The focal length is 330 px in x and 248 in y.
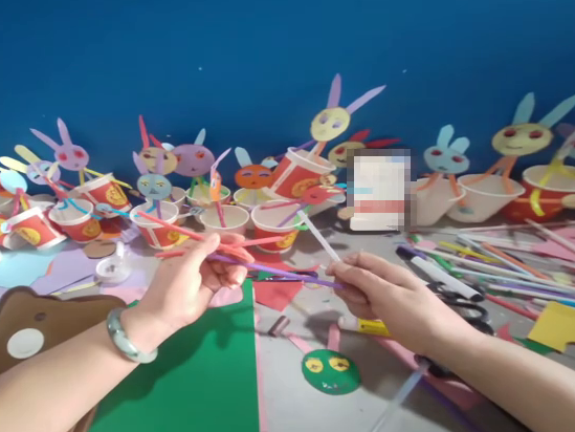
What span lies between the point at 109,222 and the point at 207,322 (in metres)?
0.304

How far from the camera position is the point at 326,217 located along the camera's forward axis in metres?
0.593

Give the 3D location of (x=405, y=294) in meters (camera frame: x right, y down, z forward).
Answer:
(0.086, 0.082, 0.304)

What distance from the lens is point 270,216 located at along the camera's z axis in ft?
1.624

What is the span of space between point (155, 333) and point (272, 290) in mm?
194

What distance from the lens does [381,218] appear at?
54.8 cm

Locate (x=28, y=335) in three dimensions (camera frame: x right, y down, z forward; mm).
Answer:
(-267, 171, 287)

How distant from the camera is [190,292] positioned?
0.291 metres

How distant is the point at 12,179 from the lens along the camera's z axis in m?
0.429

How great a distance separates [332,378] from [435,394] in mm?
85

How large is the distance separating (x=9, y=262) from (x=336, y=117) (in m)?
0.575

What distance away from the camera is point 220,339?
374mm

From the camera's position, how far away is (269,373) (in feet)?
1.148

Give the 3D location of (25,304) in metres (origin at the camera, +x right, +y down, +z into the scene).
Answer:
(-0.300, 0.141, 0.319)

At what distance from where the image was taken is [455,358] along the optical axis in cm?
29.5

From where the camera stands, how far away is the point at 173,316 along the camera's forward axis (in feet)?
0.929

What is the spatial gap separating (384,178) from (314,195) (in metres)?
0.127
